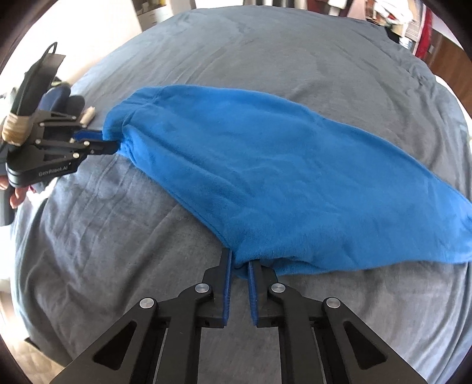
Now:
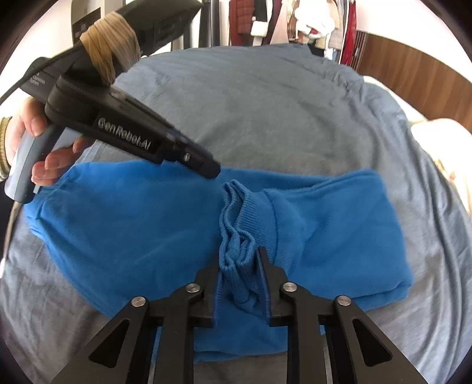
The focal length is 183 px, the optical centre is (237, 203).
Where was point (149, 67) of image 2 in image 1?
[225, 16]
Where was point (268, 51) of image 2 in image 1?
[346, 24]
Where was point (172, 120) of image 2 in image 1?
[268, 67]
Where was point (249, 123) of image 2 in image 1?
[339, 88]
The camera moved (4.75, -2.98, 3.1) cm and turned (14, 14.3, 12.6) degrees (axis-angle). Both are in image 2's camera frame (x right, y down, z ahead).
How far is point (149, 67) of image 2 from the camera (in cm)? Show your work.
Match in image 1: (225, 16)
Lens distortion: too large to triangulate
Depth ~ 57.6 cm
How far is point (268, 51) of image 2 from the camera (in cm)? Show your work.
Match in image 1: (346, 24)
Lens distortion: too large to triangulate
Depth ~ 76.5 cm
